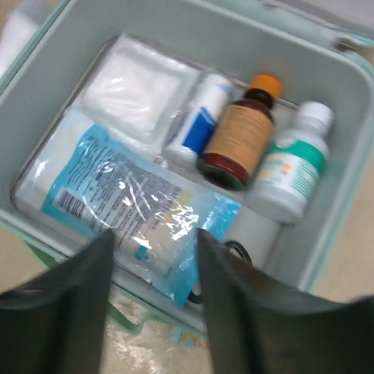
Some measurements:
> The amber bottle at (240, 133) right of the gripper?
yes
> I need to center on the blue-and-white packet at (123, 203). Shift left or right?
left
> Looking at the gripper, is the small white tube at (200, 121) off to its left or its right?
right
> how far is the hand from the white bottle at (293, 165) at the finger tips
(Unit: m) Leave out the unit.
0.146
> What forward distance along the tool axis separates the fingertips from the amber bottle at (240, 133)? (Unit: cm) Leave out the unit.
11.9
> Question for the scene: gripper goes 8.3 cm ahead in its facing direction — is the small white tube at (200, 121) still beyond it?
yes
